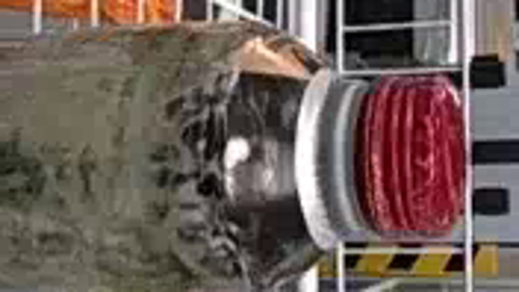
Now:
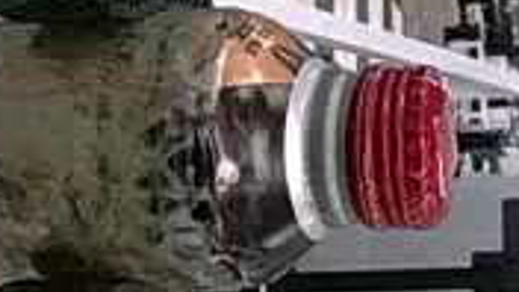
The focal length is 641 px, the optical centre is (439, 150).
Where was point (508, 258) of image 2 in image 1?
out of view
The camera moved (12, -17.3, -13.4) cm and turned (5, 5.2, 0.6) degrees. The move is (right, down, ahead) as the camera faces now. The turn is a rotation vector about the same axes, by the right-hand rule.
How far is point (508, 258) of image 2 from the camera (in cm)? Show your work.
Match in image 1: out of view, so can't triangulate
Depth: about 138.0 cm
